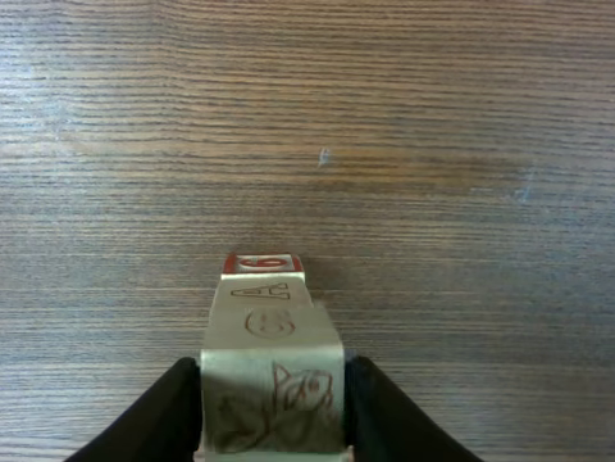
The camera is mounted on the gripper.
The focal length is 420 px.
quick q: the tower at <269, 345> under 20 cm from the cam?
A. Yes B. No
A
